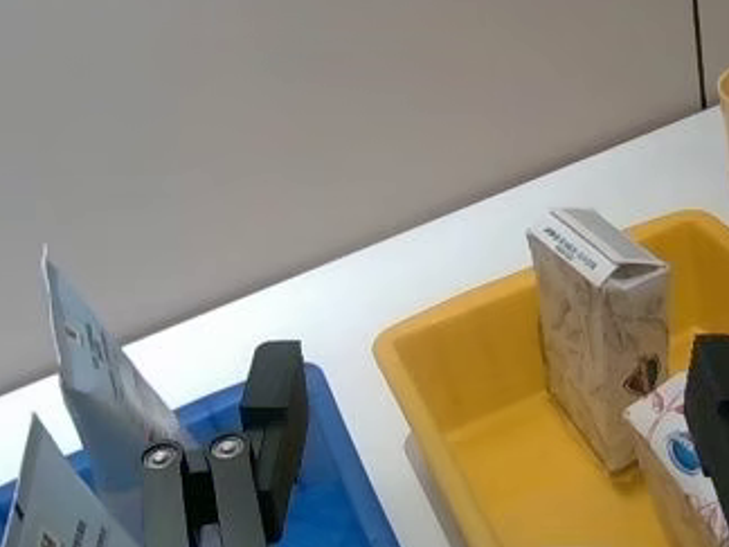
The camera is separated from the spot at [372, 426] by 47 centimeters.
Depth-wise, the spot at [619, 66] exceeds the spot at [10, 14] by 15 centimeters.
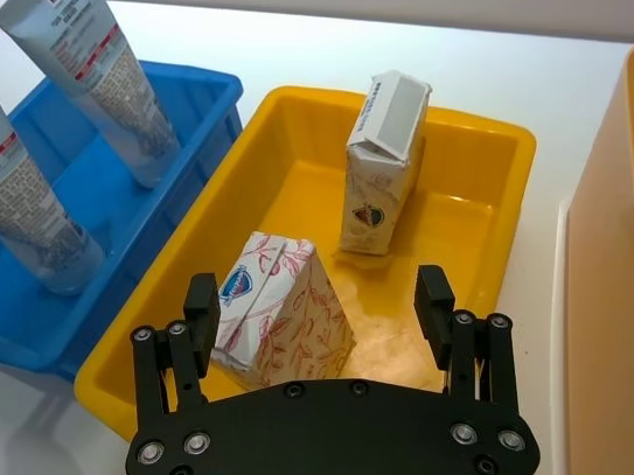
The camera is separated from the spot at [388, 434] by 11 centimeters.
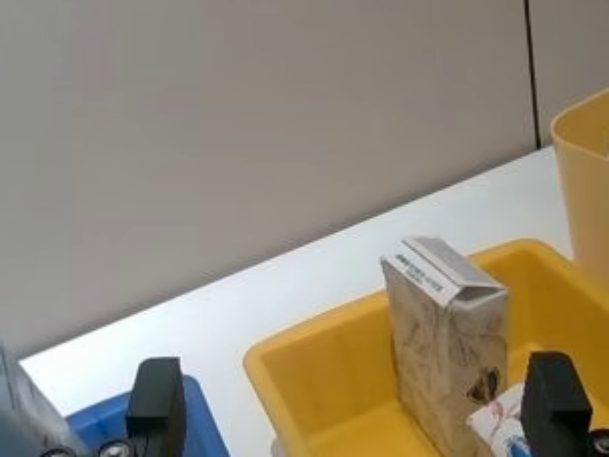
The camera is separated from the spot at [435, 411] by 40 centimeters.
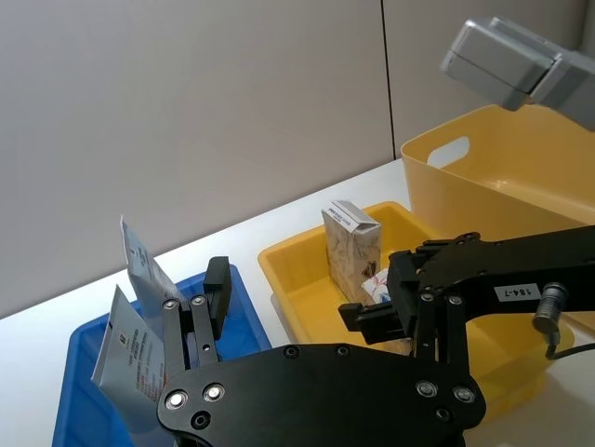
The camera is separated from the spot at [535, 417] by 29 centimeters.
